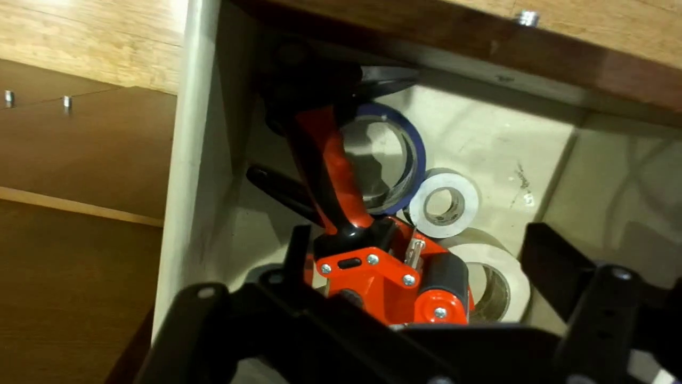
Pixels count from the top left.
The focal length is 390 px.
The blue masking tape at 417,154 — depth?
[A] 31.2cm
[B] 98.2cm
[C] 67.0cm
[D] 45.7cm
[A]
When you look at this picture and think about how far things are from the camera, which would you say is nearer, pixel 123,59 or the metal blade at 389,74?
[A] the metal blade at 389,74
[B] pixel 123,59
[A]
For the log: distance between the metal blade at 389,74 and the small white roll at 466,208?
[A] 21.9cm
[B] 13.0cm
[B]
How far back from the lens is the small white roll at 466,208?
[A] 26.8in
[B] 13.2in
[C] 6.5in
[B]
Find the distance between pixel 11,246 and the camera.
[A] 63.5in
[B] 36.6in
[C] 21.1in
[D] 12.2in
[D]
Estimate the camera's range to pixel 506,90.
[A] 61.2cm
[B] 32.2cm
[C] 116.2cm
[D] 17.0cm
[B]
